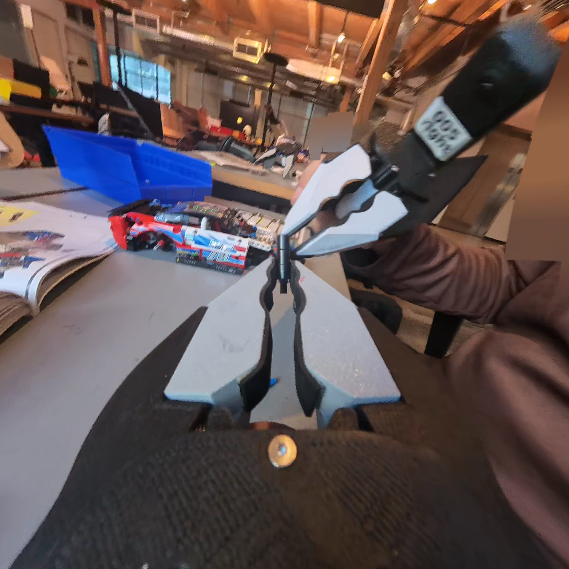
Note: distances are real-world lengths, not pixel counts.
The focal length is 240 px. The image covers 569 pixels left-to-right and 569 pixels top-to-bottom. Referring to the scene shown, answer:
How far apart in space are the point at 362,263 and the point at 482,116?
19.7cm

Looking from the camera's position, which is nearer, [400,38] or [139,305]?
[139,305]

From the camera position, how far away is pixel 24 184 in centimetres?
47.5

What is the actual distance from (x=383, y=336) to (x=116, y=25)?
17.143ft

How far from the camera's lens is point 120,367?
18.8cm

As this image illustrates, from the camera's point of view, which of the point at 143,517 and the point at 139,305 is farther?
the point at 139,305

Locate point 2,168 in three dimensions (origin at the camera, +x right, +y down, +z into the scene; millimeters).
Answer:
(-441, -182, 374)

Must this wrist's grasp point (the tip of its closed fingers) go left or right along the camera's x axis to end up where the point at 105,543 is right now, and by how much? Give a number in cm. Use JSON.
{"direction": "left", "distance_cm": 2.9}

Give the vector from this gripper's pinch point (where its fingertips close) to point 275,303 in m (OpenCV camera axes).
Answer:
(-0.012, 0.039, 0.162)

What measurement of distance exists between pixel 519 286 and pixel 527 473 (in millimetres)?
242

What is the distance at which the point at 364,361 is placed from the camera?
0.074 m

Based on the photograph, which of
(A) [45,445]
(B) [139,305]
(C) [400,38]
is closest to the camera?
(A) [45,445]

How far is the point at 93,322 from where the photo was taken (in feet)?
0.721

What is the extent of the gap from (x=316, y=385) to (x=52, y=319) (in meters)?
0.260

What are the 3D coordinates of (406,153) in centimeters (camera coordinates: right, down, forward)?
(9.9, -10.7, 19.5)

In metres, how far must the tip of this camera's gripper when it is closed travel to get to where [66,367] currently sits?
0.182

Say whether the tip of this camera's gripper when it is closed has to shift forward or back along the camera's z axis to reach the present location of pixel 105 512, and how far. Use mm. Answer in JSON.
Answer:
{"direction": "back", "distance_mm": 110}

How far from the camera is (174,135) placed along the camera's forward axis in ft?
9.968

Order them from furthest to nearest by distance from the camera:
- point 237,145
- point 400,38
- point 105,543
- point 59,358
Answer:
point 400,38 → point 237,145 → point 59,358 → point 105,543

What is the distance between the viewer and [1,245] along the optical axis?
23.8cm

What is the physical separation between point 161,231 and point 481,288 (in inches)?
17.44

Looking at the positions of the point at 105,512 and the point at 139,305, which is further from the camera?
the point at 139,305

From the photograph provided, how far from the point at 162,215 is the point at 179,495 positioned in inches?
14.06

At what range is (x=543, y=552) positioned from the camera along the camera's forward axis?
0.145 m

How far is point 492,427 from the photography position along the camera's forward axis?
19.3 cm

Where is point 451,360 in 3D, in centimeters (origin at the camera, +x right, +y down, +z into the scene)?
(19.1, 8.8, 27.4)

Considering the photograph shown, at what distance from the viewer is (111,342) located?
20.6cm
